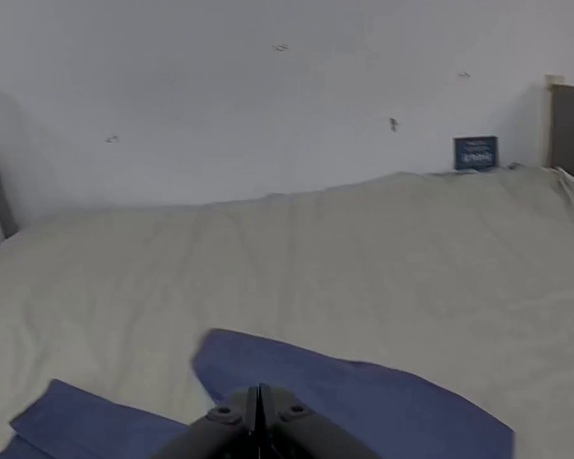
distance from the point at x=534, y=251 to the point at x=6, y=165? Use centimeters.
181.2 centimeters.
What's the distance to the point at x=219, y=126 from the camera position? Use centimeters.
114.4 centimeters.
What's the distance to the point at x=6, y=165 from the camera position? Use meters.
1.204 meters.
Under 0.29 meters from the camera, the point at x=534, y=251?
No.
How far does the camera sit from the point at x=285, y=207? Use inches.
38.9 inches.
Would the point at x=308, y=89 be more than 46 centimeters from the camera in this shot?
Yes.
